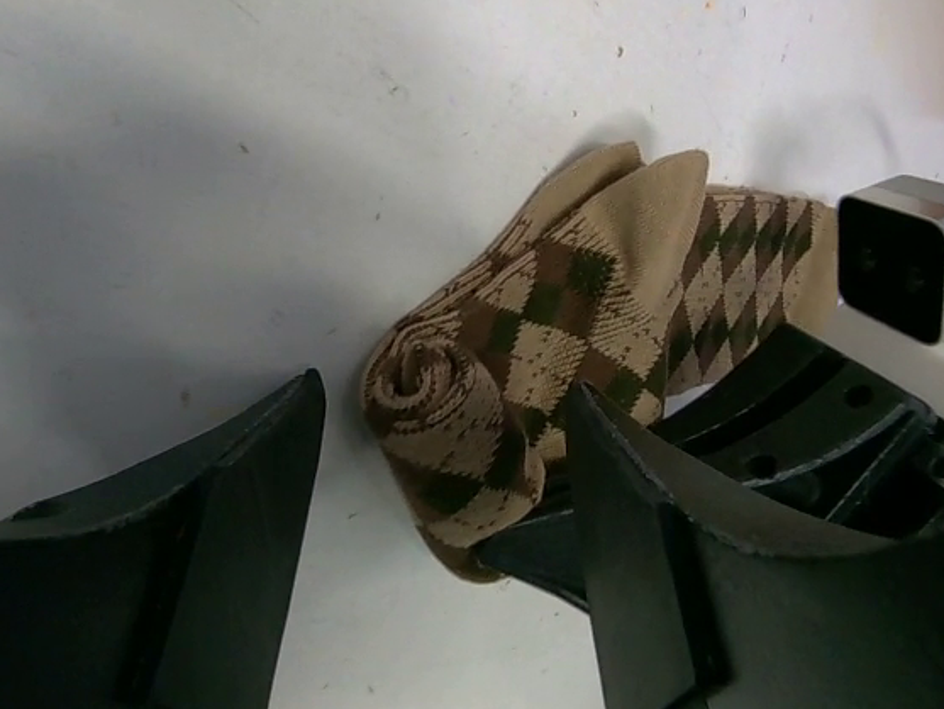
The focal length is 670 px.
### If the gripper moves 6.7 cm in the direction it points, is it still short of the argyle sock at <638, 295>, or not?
No.

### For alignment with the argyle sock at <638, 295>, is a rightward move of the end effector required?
Yes.

